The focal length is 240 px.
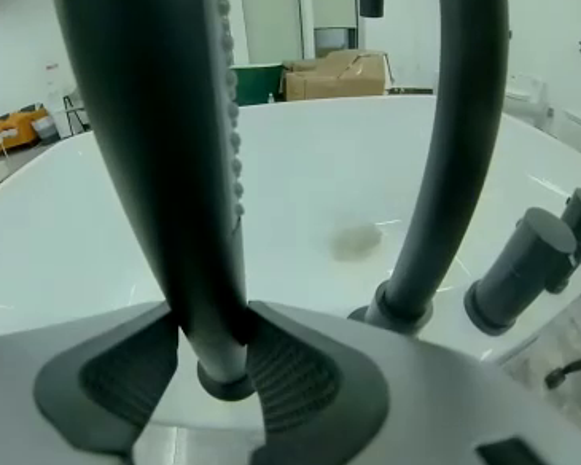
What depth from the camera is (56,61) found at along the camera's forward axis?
1811 mm

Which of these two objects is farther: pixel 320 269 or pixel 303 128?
pixel 320 269

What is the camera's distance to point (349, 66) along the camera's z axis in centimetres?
182.1

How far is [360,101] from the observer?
69.9cm

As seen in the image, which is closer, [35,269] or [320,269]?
[35,269]

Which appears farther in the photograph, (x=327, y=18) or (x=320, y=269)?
(x=327, y=18)

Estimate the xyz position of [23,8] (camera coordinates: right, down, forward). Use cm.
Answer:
(-363.7, -318.1, 104.3)

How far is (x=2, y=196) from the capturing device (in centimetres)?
29.7

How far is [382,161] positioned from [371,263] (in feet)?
1.089

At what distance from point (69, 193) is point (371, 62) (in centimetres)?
236.2

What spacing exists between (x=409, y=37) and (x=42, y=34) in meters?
5.602

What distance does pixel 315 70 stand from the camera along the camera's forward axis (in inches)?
81.31

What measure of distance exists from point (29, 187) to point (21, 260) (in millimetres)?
202

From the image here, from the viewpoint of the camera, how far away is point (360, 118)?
723 mm

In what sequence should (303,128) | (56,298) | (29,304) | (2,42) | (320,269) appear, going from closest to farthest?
(29,304)
(56,298)
(303,128)
(320,269)
(2,42)

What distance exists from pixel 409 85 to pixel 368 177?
3671 mm

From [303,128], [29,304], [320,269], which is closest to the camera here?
[29,304]

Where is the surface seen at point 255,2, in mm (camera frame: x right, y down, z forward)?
(-234, -2997, 2308)

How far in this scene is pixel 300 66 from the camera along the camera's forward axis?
2351 millimetres

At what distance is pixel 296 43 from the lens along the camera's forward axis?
2836mm

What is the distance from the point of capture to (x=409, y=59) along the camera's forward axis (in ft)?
10.239

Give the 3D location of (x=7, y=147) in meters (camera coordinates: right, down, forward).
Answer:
(-4.242, -1.118, 1.847)

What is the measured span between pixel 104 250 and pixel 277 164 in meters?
0.643
